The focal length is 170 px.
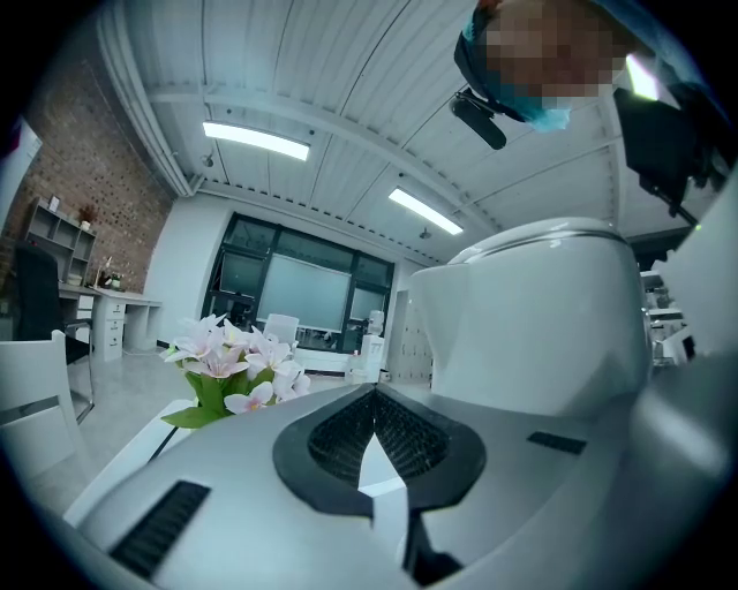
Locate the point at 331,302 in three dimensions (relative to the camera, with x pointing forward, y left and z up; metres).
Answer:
(3.423, 0.813, -0.116)

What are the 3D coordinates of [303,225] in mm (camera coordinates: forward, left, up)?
(3062, 1307, 1378)

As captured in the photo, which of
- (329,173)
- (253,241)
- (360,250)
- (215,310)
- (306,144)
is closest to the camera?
(306,144)

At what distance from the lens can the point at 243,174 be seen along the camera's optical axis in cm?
203.0

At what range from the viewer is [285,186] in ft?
7.655

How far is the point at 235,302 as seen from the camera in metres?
2.641

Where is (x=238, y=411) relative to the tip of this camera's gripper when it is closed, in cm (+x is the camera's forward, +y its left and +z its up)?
(2.1, 14.4, -6.4)

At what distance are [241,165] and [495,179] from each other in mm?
3475

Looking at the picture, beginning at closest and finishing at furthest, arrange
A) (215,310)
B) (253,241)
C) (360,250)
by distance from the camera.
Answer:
1. (215,310)
2. (253,241)
3. (360,250)

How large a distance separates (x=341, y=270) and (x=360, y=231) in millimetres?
903

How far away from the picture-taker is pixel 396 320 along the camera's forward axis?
3.542 metres

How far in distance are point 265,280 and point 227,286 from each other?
2.370 ft

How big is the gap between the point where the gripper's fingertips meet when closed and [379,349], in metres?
3.049

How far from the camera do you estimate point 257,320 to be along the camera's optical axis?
2.754m

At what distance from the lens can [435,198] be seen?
7.300 ft

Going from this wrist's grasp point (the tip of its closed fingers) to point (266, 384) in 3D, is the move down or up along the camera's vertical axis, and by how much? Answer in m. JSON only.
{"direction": "down", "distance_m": 0.039}

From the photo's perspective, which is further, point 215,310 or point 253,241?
point 253,241

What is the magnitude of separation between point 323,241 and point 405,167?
7.666 ft

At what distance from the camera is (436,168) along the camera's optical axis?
171.0 centimetres

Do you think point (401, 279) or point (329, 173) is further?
point (401, 279)

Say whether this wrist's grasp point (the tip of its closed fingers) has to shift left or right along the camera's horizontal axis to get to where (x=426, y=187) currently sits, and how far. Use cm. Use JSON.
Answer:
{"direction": "right", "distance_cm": 71.9}

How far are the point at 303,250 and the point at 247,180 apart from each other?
5.385 feet

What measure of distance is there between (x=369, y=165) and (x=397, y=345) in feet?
9.937

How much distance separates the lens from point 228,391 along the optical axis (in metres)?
0.158

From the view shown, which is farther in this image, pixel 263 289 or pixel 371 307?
pixel 371 307

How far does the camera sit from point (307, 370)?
9.236ft

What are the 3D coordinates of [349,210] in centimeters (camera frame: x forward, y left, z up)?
(287.1, 39.0, 153.9)
